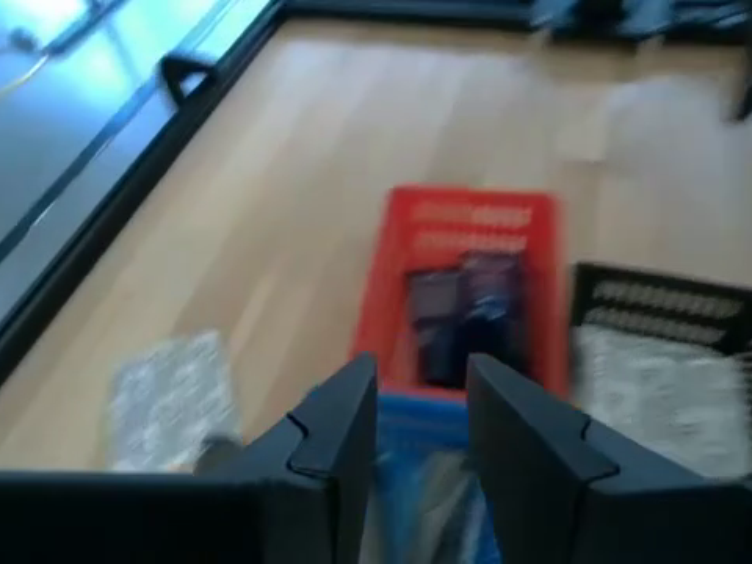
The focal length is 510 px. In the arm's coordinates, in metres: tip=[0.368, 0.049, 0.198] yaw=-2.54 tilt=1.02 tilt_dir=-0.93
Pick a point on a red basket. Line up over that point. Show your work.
Red basket: pixel (470, 212)
Where the gripper would land: (424, 561)
Error right in the picture ≈ 0.046 m
Error up in the picture ≈ 0.208 m
Picture right, in the arm's axes = (cos(yaw), sin(yaw)) = (cos(-2.54), sin(-2.54)) = (-0.824, -0.566)
Picture up, in the arm's axes = (-sin(yaw), cos(yaw)) = (0.566, -0.824)
Move = error right × picture right + error up × picture up = 0.046 × (-0.824, -0.566) + 0.208 × (0.566, -0.824) = (0.080, -0.197) m
Target = tip + move = (0.368, 0.049) + (0.080, -0.197) = (0.448, -0.148) m
Length of the move = √(0.080² + (-0.197)²) = 0.213 m
Lined up before moving (within 0.02 m)? 0.213 ≥ 0.02, so no
